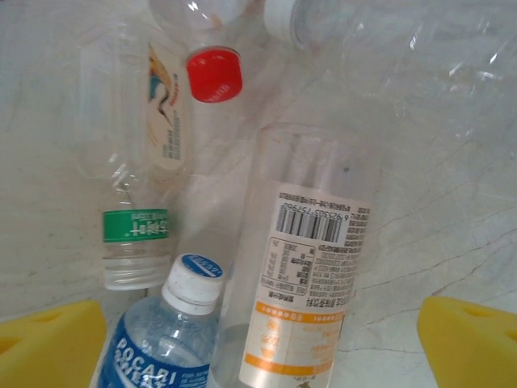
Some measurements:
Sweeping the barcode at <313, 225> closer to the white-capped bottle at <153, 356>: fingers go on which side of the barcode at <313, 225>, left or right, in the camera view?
Right.
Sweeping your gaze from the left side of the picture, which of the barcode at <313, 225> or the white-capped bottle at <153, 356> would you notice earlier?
The white-capped bottle.
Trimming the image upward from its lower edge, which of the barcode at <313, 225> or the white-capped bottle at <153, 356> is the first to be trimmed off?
The white-capped bottle.
